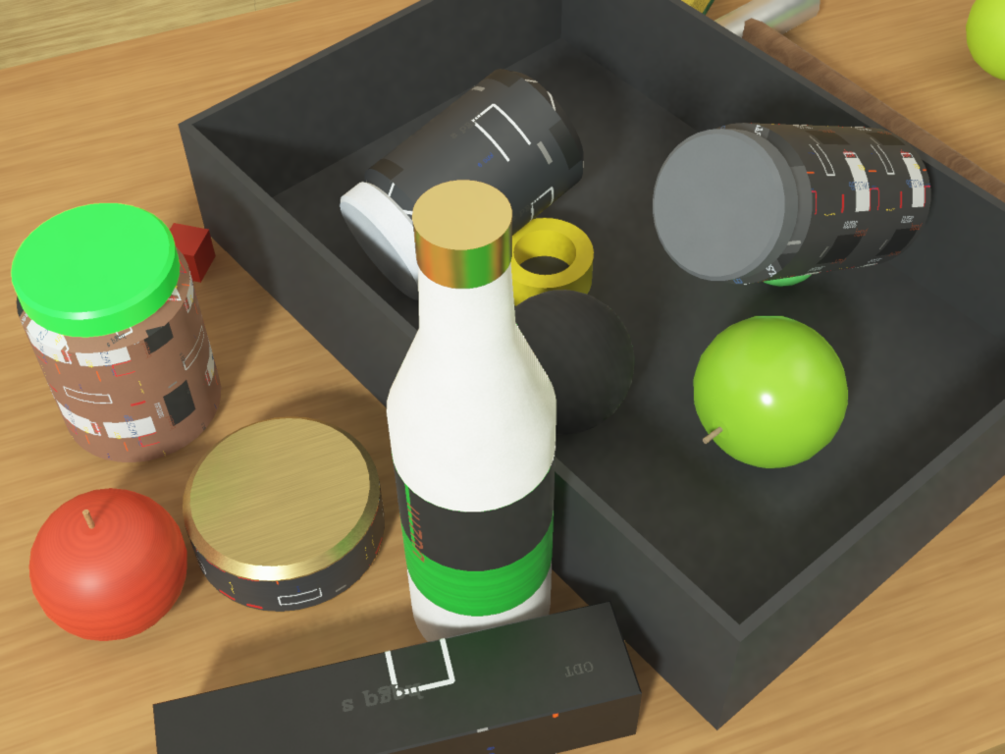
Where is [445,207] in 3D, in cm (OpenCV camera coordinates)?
(-1.7, -5.1, 40.7)

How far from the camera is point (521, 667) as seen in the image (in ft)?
1.712

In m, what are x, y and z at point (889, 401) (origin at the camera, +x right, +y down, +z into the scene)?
(0.186, 0.012, 0.647)

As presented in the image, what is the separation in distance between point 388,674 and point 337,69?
34.3 cm

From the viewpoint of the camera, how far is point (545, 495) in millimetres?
496

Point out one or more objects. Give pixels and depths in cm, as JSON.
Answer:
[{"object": "box", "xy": [431, 697], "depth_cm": 51.4}, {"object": "jar", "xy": [117, 331], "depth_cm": 56.3}]

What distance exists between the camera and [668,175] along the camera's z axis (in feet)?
1.798

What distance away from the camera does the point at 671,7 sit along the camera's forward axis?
2.402 ft

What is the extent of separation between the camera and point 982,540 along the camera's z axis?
0.600 metres

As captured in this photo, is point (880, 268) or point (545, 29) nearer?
point (880, 268)

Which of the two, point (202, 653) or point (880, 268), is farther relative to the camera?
point (880, 268)

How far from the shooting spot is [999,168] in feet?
2.471

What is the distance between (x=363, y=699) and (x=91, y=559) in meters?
0.123

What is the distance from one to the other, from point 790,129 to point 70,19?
579mm

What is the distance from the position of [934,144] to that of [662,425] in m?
0.234

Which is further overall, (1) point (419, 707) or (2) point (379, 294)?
(2) point (379, 294)

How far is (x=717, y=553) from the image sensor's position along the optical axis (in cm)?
59.4

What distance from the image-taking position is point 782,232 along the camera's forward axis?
0.524m
